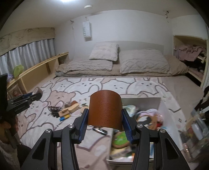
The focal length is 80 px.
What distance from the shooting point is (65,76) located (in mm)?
1013

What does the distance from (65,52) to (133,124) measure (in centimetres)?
164.3

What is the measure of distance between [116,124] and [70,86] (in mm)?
810

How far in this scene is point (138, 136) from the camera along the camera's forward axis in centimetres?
6.2

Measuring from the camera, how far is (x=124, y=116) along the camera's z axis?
0.095m

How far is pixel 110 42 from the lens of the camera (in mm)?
1105

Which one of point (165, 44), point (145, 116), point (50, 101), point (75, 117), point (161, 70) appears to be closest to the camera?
point (145, 116)

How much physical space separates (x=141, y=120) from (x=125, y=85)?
442 mm

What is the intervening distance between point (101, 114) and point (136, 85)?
672 millimetres

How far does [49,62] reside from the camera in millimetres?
1073

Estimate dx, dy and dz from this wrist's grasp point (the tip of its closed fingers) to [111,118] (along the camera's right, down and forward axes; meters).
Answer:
(0.005, -0.005, -0.043)

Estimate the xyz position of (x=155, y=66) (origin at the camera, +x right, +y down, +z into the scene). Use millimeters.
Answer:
(600, -279, 799)

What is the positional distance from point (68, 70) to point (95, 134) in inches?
35.74

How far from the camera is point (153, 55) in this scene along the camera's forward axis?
2.815ft

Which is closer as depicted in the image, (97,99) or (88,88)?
(97,99)

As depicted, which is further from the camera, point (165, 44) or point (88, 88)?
point (165, 44)

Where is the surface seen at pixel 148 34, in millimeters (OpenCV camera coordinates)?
(692, -872, 916)

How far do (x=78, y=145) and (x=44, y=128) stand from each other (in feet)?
0.862

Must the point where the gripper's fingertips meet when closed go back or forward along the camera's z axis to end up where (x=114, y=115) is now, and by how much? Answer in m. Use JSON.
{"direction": "back", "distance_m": 0.040}

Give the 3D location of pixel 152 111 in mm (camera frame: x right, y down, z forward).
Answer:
(259, 115, 375)

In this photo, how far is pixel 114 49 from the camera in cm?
100.5

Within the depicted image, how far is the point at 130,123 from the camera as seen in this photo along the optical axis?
79 mm

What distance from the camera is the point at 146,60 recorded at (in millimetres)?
843

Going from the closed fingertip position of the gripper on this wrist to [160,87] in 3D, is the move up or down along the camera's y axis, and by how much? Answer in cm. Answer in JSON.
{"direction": "up", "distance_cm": 5.8}

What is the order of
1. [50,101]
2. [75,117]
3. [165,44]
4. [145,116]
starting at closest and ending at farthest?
[145,116]
[75,117]
[50,101]
[165,44]

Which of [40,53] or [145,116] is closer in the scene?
[145,116]

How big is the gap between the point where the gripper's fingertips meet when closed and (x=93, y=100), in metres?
0.038
